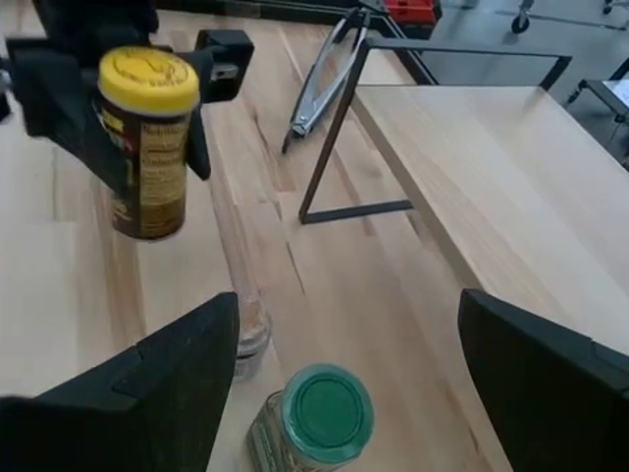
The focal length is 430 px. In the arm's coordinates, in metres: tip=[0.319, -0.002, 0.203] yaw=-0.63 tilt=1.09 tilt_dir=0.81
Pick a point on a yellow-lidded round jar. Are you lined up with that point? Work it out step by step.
Yellow-lidded round jar: at (148, 80)
Where the gripper would land, going straight down: (279, 434)
Error right in the picture ≈ -0.087 m
Error up in the picture ≈ 0.143 m
Picture right, in the arm's axes = (cos(yaw), sin(yaw)) = (cos(-0.63), sin(-0.63)) = (0.808, -0.589)
Picture up, in the arm's axes = (-sin(yaw), cos(yaw)) = (0.589, 0.808)
Move = error right × picture right + error up × picture up = -0.087 × (0.808, -0.589) + 0.143 × (0.589, 0.808) = (0.014, 0.167) m
Goal = tip + move = (0.319, -0.002) + (0.014, 0.167) = (0.333, 0.165) m
Length of the move = √(0.014² + 0.167²) = 0.168 m
Lined up (within 0.02 m)? 0.168 ≥ 0.02, so no
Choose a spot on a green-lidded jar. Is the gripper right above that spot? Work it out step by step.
Green-lidded jar: at (311, 428)
Where the gripper would land, going straight down: (279, 434)
Error right in the picture ≈ 0.014 m
Error up in the picture ≈ 0.003 m
Picture right, in the arm's axes = (cos(yaw), sin(yaw)) = (cos(-0.63), sin(-0.63)) = (0.808, -0.589)
Picture up, in the arm's axes = (-sin(yaw), cos(yaw)) = (0.589, 0.808)
Move = error right × picture right + error up × picture up = 0.014 × (0.808, -0.589) + 0.003 × (0.589, 0.808) = (0.013, -0.006) m
Goal = tip + move = (0.319, -0.002) + (0.013, -0.006) = (0.332, -0.008) m
Length of the move = √(0.013² + (-0.006)²) = 0.014 m
Lined up (within 0.02 m)? 0.014 < 0.02, so yes
